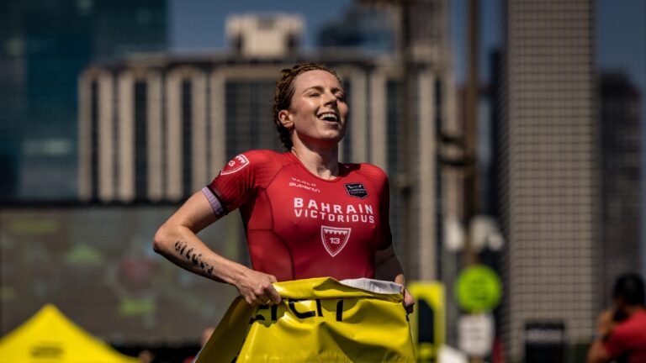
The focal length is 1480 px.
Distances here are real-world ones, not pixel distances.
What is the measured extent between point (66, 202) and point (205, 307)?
4.67 meters

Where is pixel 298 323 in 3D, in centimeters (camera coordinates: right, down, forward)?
(-7, 42, 439)

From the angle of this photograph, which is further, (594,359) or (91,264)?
(91,264)

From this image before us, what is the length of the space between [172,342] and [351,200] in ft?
101

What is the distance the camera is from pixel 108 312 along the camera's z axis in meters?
34.5

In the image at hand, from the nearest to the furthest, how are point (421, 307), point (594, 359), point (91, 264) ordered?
point (594, 359) < point (421, 307) < point (91, 264)

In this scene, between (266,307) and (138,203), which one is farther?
(138,203)

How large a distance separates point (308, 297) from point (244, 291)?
0.72 ft

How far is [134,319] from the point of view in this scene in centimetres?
3475

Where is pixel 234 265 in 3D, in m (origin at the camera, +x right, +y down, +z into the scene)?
(-0.26, 0.25, 4.37)

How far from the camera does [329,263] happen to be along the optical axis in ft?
15.0

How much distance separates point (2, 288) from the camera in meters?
34.8

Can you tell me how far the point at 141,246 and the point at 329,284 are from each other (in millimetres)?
31428

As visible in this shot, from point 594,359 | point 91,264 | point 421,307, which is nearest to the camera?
point 594,359

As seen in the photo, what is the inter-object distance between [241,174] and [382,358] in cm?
73

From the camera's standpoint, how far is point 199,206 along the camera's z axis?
4.57 meters

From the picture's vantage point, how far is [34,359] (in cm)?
1493

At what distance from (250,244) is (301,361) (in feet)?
1.50

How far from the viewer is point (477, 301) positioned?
77.4 feet

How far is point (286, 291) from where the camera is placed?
4402 millimetres

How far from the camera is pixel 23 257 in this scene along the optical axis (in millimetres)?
35000

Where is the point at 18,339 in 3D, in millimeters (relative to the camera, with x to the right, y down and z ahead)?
(-3091, 1612, 15047)

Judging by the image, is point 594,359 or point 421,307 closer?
point 594,359
